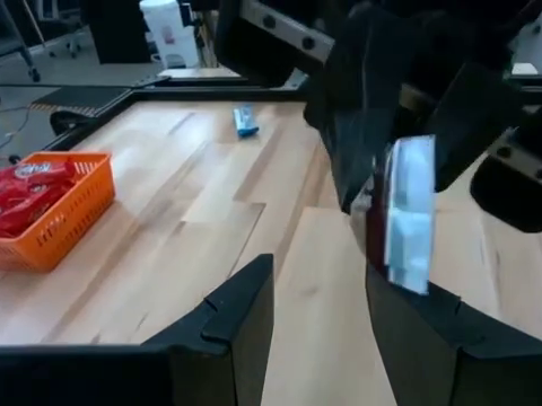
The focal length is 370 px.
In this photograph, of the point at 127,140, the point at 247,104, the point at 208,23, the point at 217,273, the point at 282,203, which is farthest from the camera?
the point at 208,23

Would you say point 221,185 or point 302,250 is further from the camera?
point 221,185

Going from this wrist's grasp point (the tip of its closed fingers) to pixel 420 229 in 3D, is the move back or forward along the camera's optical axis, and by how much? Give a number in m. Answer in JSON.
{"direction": "back", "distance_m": 0.030}

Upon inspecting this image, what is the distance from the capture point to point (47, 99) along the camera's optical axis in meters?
3.782

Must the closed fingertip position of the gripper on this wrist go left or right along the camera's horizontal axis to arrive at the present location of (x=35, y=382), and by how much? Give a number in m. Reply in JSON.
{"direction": "left", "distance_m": 0.038}

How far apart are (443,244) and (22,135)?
142.87 inches

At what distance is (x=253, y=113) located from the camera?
0.619 m

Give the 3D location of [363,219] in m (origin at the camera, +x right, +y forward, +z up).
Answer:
(0.025, 0.100, -0.005)

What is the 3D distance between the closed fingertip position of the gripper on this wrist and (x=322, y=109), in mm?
84

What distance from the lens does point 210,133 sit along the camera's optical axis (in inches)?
22.72

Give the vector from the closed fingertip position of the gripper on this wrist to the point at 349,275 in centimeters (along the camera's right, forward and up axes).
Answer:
(5.4, 20.9, -4.4)

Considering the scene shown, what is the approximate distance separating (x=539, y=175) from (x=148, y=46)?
4.771 m

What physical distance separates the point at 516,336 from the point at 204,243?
337 mm

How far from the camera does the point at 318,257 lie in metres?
0.340

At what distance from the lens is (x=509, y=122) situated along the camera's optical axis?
13.8 centimetres

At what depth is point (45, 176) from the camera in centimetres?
42.6

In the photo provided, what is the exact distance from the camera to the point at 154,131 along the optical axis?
0.611m

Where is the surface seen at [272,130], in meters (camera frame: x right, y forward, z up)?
(0.003, 0.562, 0.111)

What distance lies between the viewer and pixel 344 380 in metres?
0.246

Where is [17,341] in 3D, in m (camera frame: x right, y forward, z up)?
(-0.211, 0.311, -0.115)

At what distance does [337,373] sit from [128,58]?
4.872m

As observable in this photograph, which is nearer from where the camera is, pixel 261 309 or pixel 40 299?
pixel 261 309

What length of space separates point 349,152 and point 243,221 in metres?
0.279

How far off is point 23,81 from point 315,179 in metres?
5.006

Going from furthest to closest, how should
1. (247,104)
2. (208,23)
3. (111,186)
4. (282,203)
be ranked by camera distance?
(208,23)
(247,104)
(111,186)
(282,203)

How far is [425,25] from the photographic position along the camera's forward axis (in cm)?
14.8
